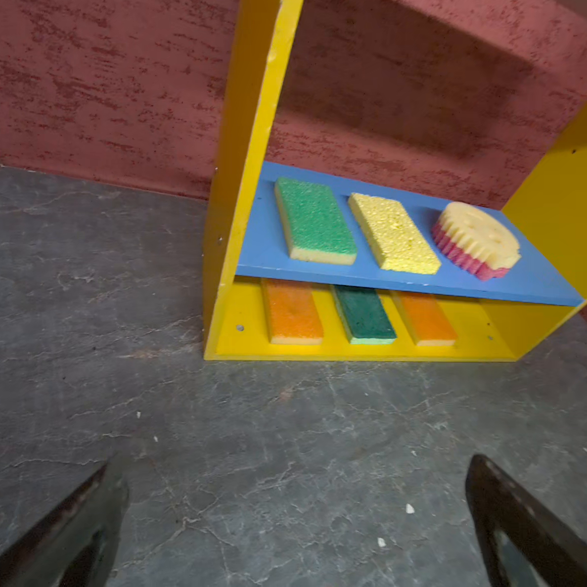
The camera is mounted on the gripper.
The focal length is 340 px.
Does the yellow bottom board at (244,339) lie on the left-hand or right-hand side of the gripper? Left.
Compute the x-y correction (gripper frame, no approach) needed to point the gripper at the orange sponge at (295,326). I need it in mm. 3 millimeters right, 152 millimeters down.
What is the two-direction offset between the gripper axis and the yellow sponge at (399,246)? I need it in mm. 121 millimeters right, 52 millimeters down.
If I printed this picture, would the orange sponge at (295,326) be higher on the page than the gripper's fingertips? Yes.
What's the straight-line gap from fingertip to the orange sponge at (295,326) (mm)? About 335 millimeters.
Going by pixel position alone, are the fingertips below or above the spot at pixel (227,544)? Above.
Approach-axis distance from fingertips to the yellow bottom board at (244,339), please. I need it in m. About 0.283 meters.
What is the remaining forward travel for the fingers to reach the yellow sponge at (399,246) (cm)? About 29.9 centimeters.
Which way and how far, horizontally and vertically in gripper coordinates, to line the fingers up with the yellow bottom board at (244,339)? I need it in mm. 59 millimeters left, 158 millimeters down.
